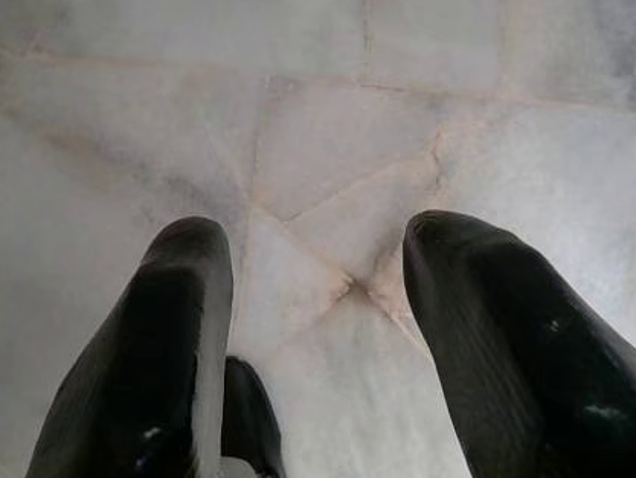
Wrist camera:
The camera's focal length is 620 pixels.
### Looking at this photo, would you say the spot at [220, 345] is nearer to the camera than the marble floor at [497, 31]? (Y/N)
Y.

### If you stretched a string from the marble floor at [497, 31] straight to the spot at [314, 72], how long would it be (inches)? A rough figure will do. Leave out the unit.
8

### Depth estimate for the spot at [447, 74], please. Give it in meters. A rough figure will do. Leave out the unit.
0.67

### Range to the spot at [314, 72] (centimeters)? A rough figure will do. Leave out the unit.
65

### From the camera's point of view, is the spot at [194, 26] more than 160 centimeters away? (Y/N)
N.

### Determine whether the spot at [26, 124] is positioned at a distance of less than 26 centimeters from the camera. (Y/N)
N.

